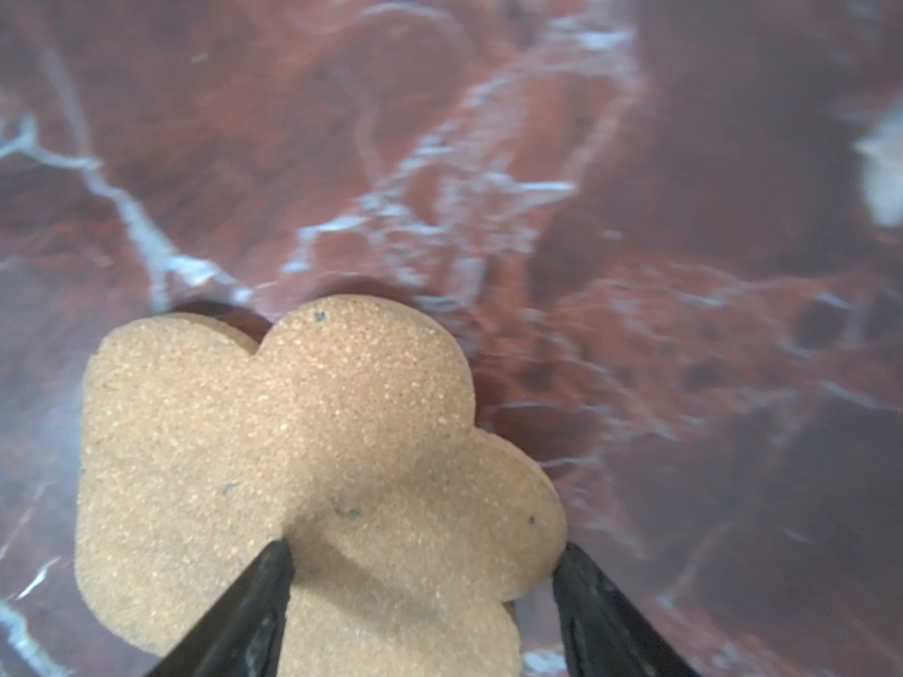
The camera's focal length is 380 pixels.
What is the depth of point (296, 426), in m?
0.09
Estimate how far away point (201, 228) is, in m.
0.09
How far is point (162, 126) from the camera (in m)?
0.09
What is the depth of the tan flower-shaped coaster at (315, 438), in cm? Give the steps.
Actual size ≈ 11.8 cm
Edge pixels: (80, 486), (552, 486)
Size in pixels = 552 - 80 = 472 px
Distance = focal length * actual size / size in pixels = 380 * 11.8 / 472 = 9.5 cm
